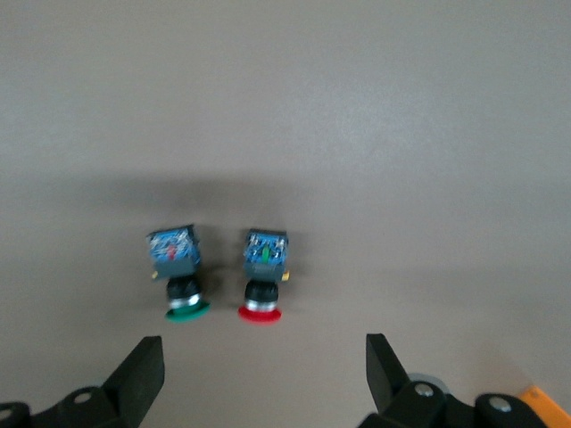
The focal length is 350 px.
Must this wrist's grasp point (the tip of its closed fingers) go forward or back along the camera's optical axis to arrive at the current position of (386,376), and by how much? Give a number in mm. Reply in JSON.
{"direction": "back", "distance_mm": 48}

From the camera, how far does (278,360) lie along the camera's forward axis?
0.334 m

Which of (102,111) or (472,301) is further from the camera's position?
(472,301)

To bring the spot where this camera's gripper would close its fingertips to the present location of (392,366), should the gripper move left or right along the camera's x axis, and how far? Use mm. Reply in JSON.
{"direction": "right", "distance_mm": 47}

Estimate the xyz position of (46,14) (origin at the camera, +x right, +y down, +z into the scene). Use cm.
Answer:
(-19.7, -16.5, 28.1)

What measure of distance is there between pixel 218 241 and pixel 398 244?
16.4 centimetres

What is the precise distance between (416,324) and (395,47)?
0.248m

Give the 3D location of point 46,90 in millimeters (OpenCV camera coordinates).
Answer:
(-205, -107, 291)

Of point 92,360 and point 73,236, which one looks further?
point 92,360

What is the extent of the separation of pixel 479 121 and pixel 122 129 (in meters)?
0.308

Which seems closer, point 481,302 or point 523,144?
point 523,144

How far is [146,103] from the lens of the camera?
11.53 inches

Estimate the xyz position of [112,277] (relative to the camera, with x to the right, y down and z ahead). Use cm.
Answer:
(-16.3, 5.8, 32.0)

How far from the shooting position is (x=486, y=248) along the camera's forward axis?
314mm

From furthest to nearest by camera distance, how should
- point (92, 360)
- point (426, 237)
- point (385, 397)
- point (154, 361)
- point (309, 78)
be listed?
point (92, 360) → point (426, 237) → point (309, 78) → point (154, 361) → point (385, 397)

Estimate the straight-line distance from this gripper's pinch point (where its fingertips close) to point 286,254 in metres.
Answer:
0.152

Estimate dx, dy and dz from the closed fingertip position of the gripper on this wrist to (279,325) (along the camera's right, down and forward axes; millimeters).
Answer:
(3, 45, 164)

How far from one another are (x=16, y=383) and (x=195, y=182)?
0.894 ft

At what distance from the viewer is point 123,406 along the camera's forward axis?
114 mm

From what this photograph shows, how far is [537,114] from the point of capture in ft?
0.962

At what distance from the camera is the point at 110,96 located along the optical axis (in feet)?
0.958

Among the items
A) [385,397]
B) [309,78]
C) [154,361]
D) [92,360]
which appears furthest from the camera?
[92,360]

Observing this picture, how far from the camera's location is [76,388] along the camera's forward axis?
339mm

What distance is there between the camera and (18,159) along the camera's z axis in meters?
0.301

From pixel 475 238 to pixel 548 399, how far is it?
6.67 inches

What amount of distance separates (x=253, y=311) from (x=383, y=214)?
5.65 inches

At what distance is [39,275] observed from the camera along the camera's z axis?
320 mm
